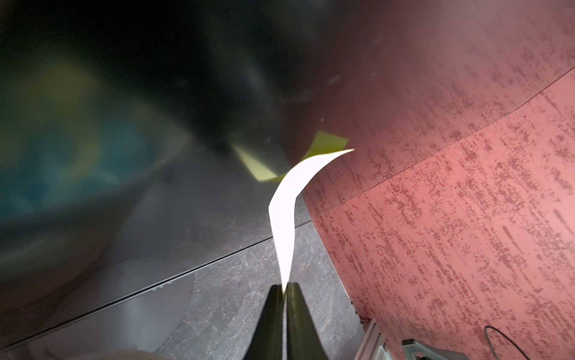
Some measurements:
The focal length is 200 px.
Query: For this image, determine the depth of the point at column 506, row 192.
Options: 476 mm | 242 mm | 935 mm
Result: 476 mm
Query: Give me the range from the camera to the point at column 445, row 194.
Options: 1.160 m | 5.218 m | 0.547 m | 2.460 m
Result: 0.547 m
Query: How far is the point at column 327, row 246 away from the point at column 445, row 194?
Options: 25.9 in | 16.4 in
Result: 16.4 in
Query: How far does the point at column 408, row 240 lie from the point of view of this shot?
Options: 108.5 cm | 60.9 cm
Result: 60.9 cm
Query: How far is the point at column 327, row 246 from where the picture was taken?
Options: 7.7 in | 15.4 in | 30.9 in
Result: 30.9 in
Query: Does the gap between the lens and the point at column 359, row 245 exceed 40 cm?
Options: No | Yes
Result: Yes
